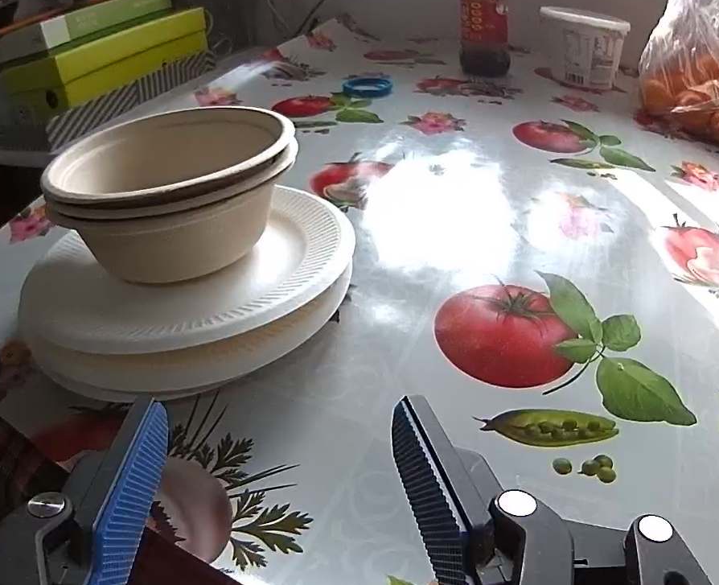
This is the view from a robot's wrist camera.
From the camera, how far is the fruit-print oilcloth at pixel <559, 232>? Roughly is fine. 28cm
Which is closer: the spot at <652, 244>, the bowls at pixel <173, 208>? the bowls at pixel <173, 208>
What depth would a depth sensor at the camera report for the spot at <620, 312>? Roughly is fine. 23cm
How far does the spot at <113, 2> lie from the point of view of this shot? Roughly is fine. 52cm
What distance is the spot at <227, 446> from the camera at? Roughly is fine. 18cm
